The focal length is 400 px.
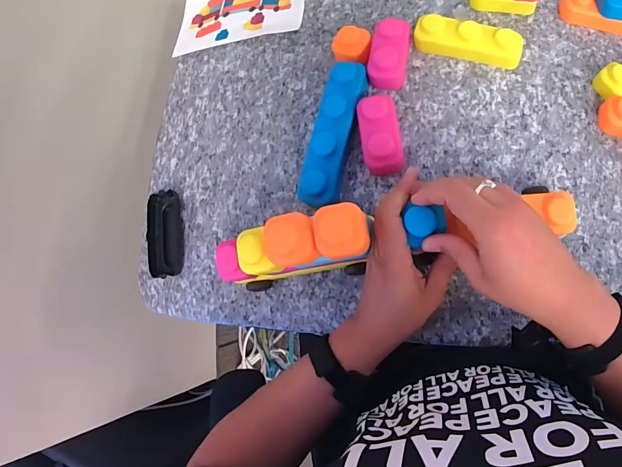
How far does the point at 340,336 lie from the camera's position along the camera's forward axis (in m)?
0.387

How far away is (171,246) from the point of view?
51.9 cm

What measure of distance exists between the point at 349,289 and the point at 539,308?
22.9cm

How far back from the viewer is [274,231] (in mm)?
350

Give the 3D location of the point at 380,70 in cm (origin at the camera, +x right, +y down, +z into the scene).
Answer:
(7.3, -19.3, 44.2)

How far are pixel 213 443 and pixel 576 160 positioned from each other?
1.700ft

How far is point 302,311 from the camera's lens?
1.540 ft

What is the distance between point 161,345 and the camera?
0.874 m

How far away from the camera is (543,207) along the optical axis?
337 mm

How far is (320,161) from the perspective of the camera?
0.439 m

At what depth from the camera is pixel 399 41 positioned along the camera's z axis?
43.0 cm

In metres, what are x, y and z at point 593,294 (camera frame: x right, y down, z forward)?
(0.218, 0.048, 0.254)

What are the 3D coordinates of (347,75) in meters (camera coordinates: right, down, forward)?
(0.034, -0.181, 0.439)

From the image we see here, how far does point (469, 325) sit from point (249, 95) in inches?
16.14

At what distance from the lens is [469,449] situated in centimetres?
23.6

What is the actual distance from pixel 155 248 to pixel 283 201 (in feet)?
0.630

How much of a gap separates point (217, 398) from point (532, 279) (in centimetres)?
39.7

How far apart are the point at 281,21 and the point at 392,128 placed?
262 millimetres
